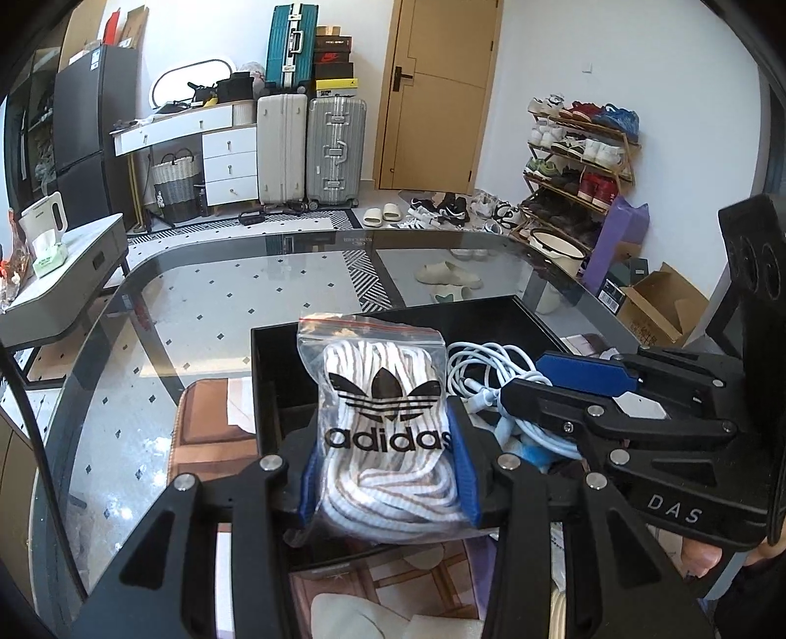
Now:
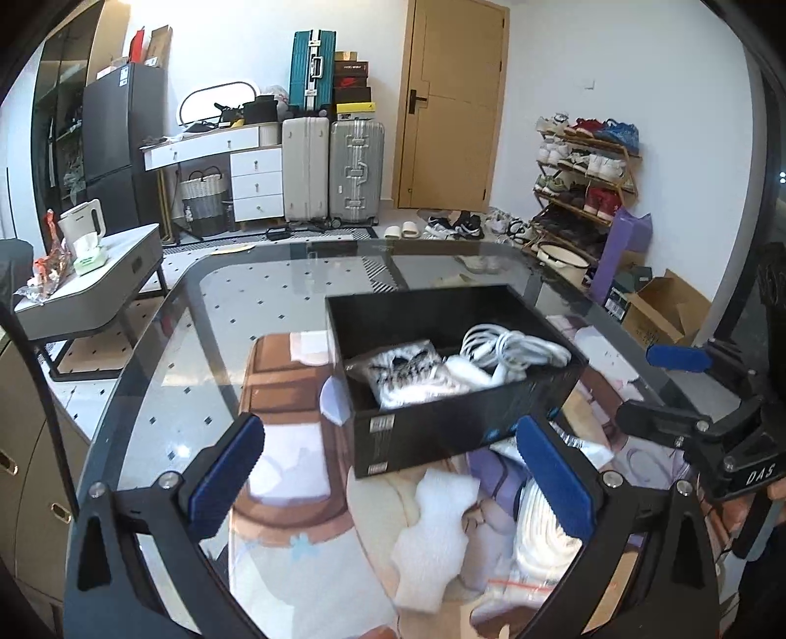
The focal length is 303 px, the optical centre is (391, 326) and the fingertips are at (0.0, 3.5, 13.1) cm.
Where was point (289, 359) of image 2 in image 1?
[225, 422]
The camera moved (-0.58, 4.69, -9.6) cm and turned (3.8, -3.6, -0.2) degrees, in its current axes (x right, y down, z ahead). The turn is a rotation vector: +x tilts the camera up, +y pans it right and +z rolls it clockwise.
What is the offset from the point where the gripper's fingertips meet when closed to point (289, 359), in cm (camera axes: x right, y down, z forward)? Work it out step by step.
Match in image 1: (225, 422)
Lens distortion: too large to triangulate
Depth by eye ≈ 27.6 cm
Right of the camera ≈ -9.8 cm
Down from the camera ≈ 3.1 cm
From the fingertips = (right, down, depth) - fingertips = (-9.8, 3.1, 27.6) - (0.0, 3.5, 13.1) = (-9.8, -0.4, 14.5) cm
Would the fingertips close on that exact spot? no
